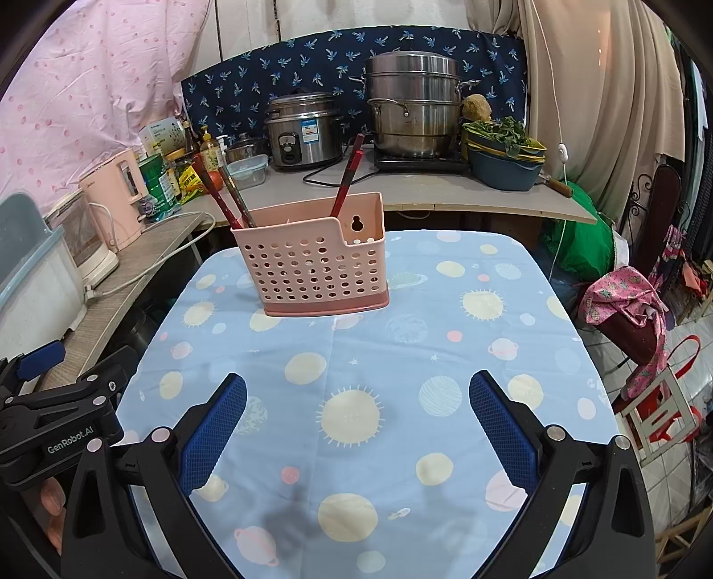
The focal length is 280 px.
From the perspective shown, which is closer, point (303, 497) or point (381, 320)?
point (303, 497)

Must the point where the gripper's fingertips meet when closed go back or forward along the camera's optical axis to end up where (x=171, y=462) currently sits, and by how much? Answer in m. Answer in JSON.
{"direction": "back", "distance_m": 0.074}

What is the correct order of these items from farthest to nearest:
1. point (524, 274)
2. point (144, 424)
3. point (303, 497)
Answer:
1. point (524, 274)
2. point (144, 424)
3. point (303, 497)

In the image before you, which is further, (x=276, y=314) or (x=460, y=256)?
(x=460, y=256)

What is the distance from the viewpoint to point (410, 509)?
0.628 feet

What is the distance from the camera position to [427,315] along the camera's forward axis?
363 mm

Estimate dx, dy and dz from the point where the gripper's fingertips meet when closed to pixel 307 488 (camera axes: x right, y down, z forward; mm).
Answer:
(-50, 144, 86)

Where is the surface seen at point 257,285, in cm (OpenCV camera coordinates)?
(-13.9, -1.9, 36.5)

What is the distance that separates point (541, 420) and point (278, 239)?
362 mm

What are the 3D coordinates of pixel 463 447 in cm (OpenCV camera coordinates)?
(10.2, 14.5, 22.8)

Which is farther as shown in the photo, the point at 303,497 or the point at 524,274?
the point at 524,274

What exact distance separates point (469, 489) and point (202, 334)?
40.8cm

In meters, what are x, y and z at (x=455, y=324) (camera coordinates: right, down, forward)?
(0.126, 0.033, 0.346)

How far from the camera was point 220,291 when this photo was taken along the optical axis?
455 millimetres

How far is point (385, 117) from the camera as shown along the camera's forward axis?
25.16 inches

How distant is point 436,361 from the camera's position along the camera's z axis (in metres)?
0.307

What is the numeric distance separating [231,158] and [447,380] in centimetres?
106.8

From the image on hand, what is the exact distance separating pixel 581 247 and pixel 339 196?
827 mm

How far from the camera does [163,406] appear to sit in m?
0.283

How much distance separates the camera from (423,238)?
20.10 inches

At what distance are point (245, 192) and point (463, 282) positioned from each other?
0.659 meters

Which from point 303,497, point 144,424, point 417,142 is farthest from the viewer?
point 417,142

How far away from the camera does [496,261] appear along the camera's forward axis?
442 mm

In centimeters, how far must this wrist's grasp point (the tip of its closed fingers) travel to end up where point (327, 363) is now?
20.1

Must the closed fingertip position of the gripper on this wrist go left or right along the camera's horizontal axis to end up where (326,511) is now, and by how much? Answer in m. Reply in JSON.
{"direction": "left", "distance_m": 0.030}

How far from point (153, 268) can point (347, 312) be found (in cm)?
39.7

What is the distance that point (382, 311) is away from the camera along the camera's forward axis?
378 mm
